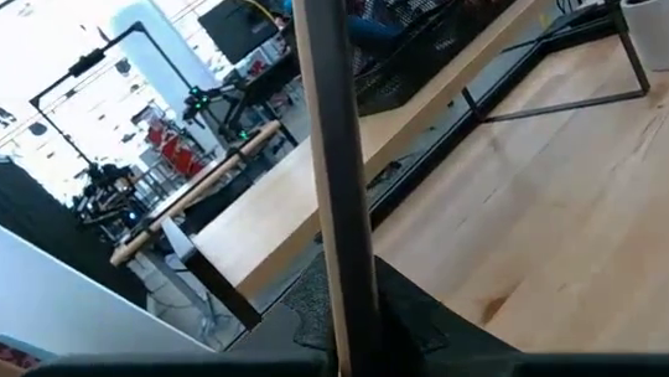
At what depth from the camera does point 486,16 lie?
36.0cm

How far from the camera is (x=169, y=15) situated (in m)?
2.82

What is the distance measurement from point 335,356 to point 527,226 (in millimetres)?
333

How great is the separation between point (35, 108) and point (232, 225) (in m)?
3.05

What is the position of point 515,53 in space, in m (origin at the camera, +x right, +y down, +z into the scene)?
(0.289, -0.214, 0.660)

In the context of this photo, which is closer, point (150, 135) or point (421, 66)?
point (421, 66)

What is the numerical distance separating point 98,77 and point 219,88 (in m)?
0.87

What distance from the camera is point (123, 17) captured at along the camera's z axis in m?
2.73

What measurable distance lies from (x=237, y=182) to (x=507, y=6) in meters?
2.38

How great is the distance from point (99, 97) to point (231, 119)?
96.3 centimetres

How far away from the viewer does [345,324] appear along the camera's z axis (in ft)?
0.21

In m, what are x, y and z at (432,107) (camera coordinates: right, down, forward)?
(0.071, -0.058, 0.296)

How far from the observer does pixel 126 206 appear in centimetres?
262.2

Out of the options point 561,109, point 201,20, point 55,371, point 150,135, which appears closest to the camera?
point 55,371

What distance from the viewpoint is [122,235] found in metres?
2.53

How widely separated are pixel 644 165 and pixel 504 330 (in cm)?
17.8

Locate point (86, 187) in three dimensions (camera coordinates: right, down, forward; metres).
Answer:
(-1.726, -0.005, 2.687)

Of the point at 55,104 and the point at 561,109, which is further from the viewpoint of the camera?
the point at 55,104

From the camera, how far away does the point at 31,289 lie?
238 mm

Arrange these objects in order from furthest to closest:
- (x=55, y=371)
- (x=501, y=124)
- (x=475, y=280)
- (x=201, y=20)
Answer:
(x=201, y=20), (x=501, y=124), (x=475, y=280), (x=55, y=371)

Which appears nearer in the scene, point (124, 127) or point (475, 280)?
point (475, 280)

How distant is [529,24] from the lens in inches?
13.18

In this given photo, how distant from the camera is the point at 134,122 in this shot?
283.5 cm
